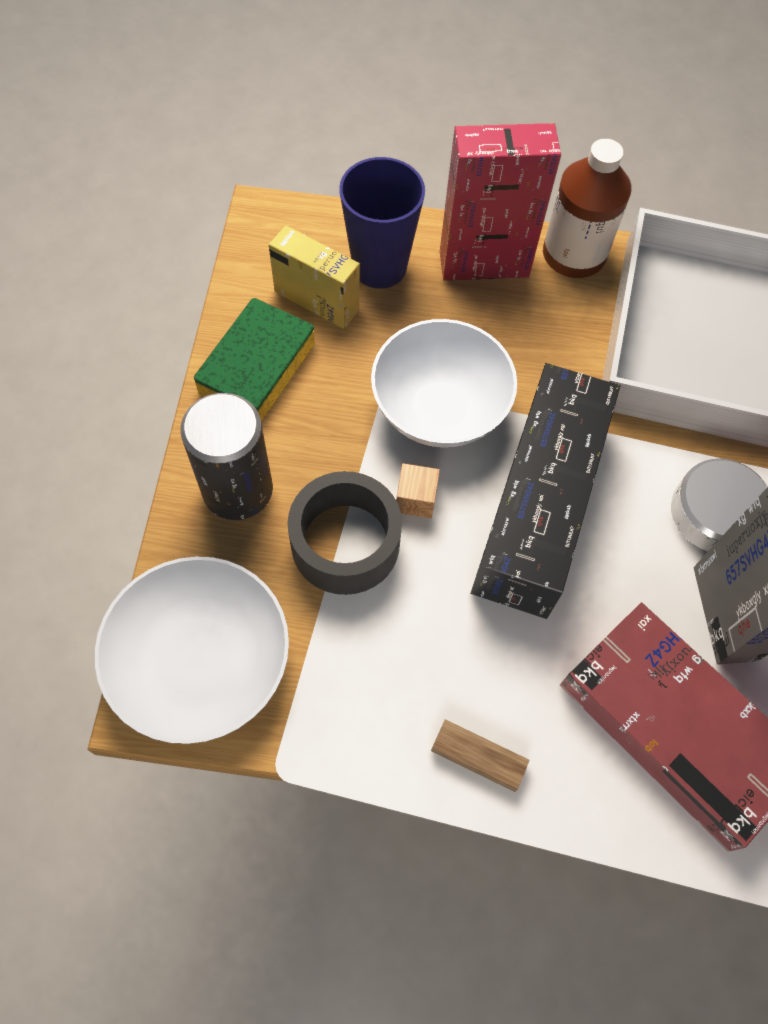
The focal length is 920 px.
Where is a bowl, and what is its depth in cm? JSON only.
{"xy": [191, 650], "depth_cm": 78.9}
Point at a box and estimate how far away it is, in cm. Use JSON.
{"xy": [679, 724], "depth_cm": 73.8}
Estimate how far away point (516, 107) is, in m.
2.114
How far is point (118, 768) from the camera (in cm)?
147.5
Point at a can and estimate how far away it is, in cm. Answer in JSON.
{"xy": [713, 499], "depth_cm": 82.7}
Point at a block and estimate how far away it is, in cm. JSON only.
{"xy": [417, 490], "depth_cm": 82.3}
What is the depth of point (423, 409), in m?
0.894
